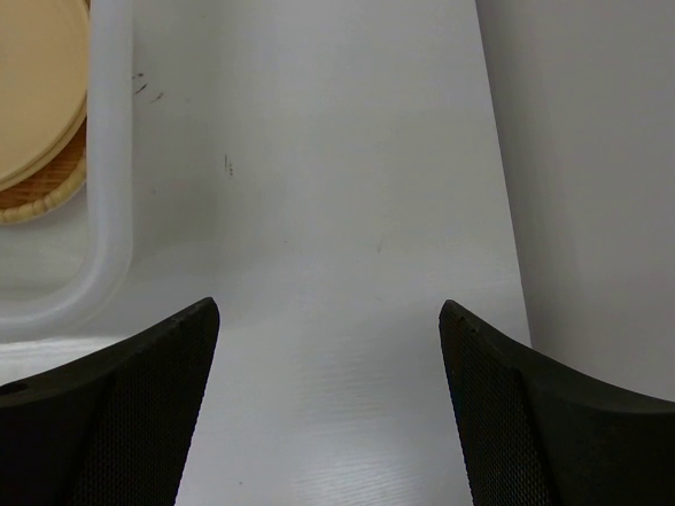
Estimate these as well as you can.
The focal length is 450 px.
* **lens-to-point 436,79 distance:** 389 mm
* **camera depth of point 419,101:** 383 mm
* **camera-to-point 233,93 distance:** 355 mm
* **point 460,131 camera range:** 385 mm
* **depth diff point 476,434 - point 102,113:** -103 mm
